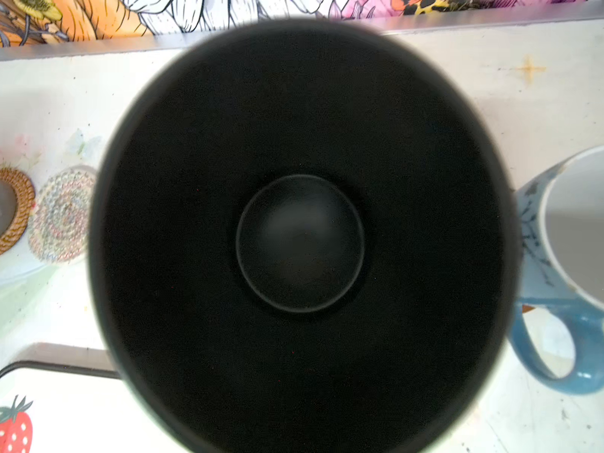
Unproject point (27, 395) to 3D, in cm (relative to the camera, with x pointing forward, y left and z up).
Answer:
(23.4, 28.4, -16.2)

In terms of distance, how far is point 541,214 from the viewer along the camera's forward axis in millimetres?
133

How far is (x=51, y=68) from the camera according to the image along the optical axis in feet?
1.113

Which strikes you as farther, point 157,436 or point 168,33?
point 168,33

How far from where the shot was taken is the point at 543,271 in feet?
0.438

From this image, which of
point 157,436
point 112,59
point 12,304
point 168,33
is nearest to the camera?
point 157,436

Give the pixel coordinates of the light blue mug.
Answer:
(597, 231)

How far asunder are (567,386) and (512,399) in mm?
105

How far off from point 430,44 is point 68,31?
0.489m

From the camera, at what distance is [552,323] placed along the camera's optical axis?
0.744 feet

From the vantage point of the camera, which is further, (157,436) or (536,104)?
(536,104)

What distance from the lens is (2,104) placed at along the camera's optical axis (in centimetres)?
33.2

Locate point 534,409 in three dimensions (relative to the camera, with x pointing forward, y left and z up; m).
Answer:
(0.212, -0.189, -0.139)

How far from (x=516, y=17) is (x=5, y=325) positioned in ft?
2.158

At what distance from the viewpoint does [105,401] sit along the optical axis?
0.229 meters

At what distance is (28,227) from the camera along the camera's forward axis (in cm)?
27.7

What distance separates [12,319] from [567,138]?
0.604 meters

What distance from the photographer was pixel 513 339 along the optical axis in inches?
7.07
